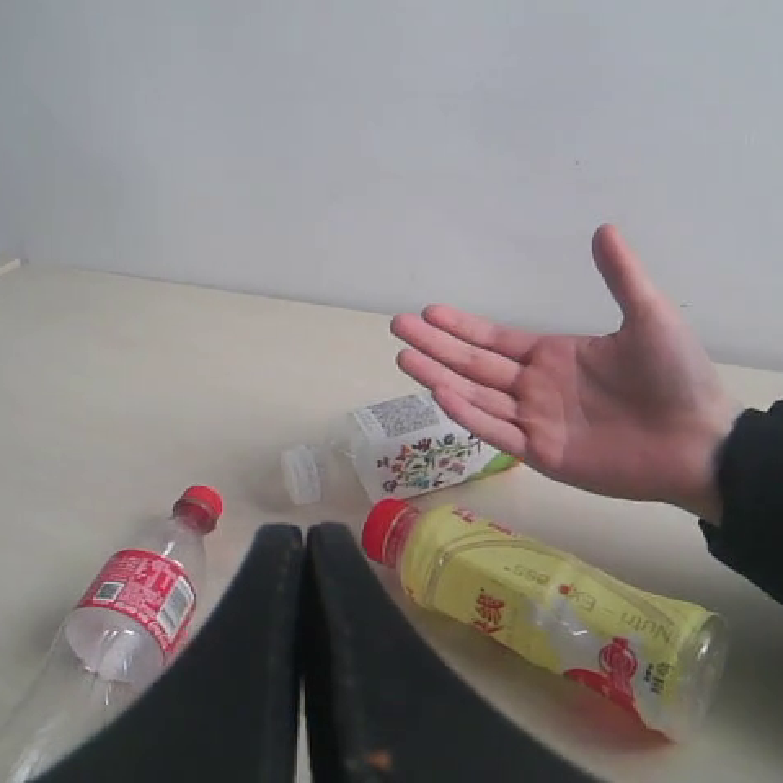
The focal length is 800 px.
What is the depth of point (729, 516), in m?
0.386
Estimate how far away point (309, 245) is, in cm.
87.6
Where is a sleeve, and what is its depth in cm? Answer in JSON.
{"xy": [767, 539], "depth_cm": 37.1}
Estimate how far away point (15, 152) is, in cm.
102.3
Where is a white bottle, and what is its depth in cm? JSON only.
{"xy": [397, 444], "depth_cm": 55.4}
